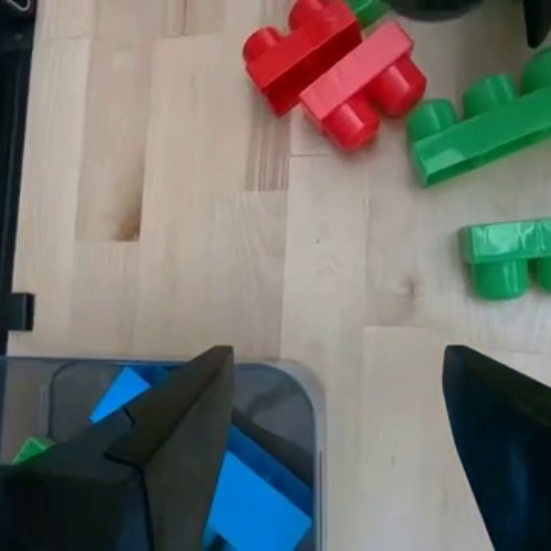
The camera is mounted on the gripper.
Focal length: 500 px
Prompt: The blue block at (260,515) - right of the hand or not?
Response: nope

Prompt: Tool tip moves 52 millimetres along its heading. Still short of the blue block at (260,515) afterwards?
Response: yep

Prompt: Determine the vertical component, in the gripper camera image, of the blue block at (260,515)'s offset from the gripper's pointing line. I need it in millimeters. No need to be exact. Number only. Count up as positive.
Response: -140

